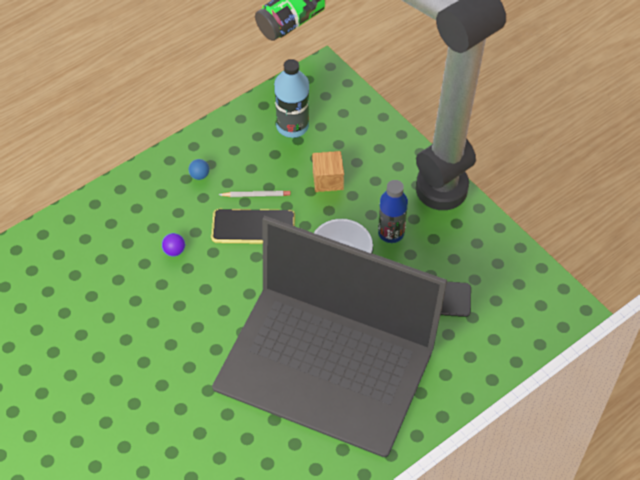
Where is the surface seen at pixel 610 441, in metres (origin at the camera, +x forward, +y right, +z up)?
(3.024, 0.724, -0.502)

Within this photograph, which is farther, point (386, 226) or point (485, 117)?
point (485, 117)

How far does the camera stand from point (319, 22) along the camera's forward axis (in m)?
3.83

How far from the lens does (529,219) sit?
11.167 ft

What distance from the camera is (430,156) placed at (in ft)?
7.21

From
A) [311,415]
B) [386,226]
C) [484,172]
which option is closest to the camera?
[311,415]

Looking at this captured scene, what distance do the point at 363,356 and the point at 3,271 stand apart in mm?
678

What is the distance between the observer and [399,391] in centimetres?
206.5

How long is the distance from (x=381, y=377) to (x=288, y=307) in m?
0.21

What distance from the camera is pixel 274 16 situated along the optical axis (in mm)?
2376

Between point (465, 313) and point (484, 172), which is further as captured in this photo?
point (484, 172)

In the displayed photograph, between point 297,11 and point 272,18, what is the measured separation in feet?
0.18

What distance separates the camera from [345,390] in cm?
206.6

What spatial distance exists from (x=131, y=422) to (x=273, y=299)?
33.3cm

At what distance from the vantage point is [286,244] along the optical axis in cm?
205.1

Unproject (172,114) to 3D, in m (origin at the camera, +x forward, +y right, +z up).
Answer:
(3.616, -0.440, 0.374)

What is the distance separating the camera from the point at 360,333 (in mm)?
2128
